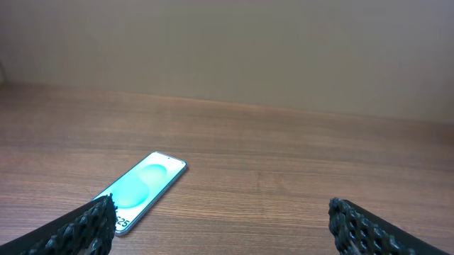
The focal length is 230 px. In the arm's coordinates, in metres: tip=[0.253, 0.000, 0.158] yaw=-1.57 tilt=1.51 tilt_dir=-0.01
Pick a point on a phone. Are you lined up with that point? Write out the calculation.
Phone: pixel (137, 188)
Spot straight below the gripper: below the image
Offset right in the image ≈ -0.106 m
Offset up in the image ≈ 0.169 m
Image right, in the arm's axes = (cos(yaw), sin(yaw)) = (cos(-1.57), sin(-1.57)) = (0.001, -1.000)
Image up, in the arm's axes = (-sin(yaw), cos(yaw)) = (1.000, 0.001)
Move = offset right · image right + offset up · image up = -0.106 · (0.001, -1.000) + 0.169 · (1.000, 0.001) = (0.169, 0.106) m
Goal = tip + move = (0.253, 0.000) + (0.169, 0.106) = (0.422, 0.106) m
Distance to move = √(0.169² + 0.106²) = 0.199 m
Lined up (within 0.02 m)? 0.199 ≥ 0.02, so no
